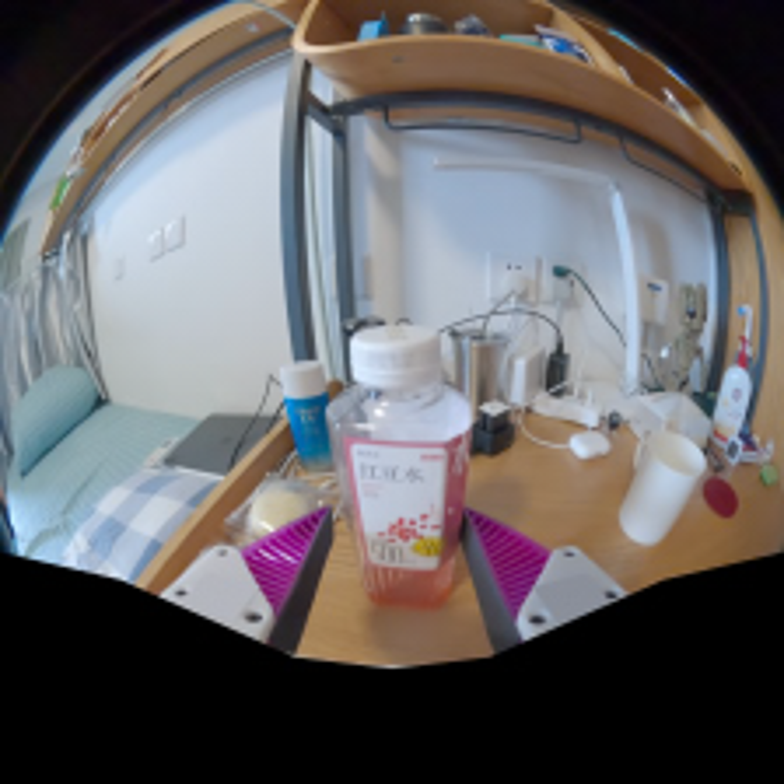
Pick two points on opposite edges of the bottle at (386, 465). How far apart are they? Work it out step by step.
Physical span ~ 5.9 cm
Endpoints: (337, 465), (467, 465)
Apparent span = 467 - 337 = 130 px
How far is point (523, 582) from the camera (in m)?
0.081
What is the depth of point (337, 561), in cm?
22.7
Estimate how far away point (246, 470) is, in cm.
28.8
